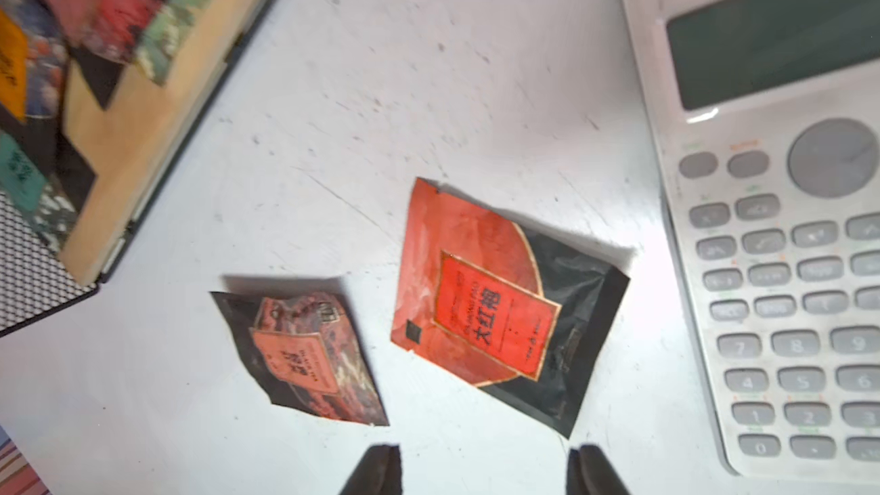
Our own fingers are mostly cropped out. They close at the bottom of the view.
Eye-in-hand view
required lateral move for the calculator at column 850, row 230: right
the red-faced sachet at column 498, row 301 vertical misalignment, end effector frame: down 0.8 inches
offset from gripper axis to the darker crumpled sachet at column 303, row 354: left 4.0 inches; down 3.1 inches
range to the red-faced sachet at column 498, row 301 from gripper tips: 3.4 inches
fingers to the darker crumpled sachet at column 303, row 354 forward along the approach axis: 4.6 inches
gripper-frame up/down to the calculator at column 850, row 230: up 1.2 inches
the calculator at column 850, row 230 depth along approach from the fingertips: 1.8 inches
